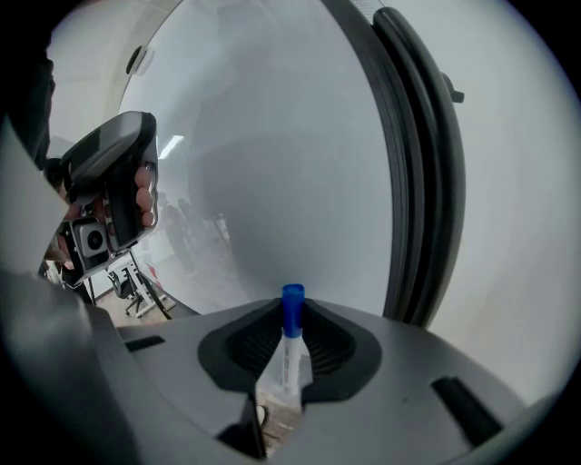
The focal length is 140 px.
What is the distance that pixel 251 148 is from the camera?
0.317ft

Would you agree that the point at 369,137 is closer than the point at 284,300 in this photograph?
Yes

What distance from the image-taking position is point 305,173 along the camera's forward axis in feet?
0.296

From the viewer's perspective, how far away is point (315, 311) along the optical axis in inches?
3.41

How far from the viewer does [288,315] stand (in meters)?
0.100

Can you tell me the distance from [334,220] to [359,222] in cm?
1.7

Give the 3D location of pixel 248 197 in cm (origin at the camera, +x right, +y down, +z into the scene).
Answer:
(-3.5, -2.7, 10.8)

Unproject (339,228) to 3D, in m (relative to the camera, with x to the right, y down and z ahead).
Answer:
(0.035, -0.002, 0.094)

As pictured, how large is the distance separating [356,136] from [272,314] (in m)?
0.138

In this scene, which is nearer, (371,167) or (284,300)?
(371,167)

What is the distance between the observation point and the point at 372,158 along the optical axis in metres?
0.076

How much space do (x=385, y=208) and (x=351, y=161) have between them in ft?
0.127

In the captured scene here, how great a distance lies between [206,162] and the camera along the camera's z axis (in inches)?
4.40

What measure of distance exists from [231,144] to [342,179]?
95 millimetres

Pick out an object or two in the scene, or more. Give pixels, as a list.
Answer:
- whiteboard marker (290, 358)

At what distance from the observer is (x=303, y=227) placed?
10.1 cm

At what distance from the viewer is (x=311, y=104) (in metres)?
0.075
